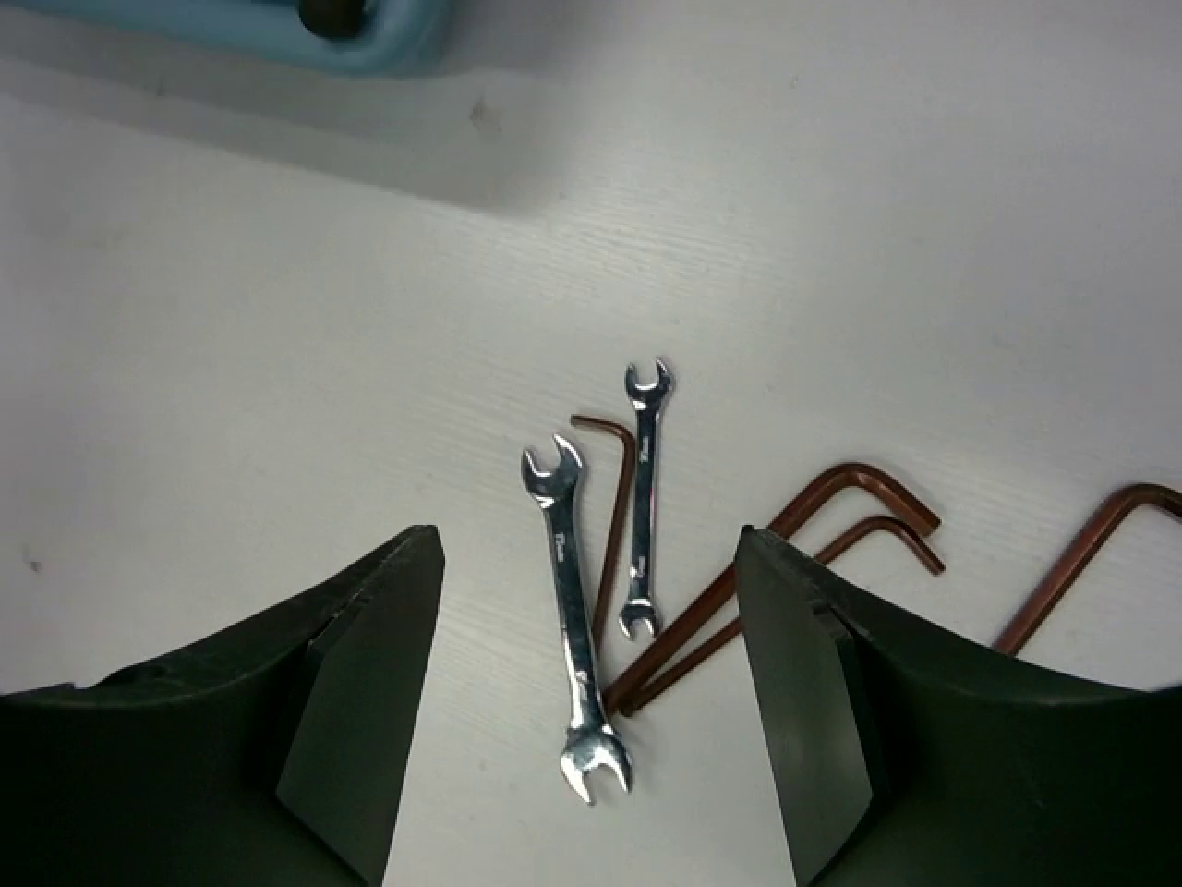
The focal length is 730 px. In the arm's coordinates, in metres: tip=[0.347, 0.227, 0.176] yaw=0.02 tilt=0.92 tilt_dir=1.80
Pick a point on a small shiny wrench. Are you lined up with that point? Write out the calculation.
Small shiny wrench: pixel (593, 743)
Going straight down, the gripper lands at: (693, 503)
Gap right in the picture ≈ -0.044 m
Gap up in the picture ≈ -0.106 m
Picture right, in the arm's axes = (cos(yaw), sin(yaw)) = (cos(0.02), sin(0.02)) = (1.000, 0.020)
Picture up, in the arm's axes = (-sin(yaw), cos(yaw)) = (-0.020, 1.000)
Move = gap right * picture right + gap up * picture up = -0.044 * (1.000, 0.020) + (-0.106) * (-0.020, 1.000) = (-0.042, -0.107) m
Goal = tip + move = (0.347, 0.227) + (-0.042, -0.107) = (0.305, 0.120) m
Length of the move = sqrt((-0.042)^2 + (-0.107)^2) = 0.115 m
Lined up (within 0.02 m)? 0.115 >= 0.02, so no
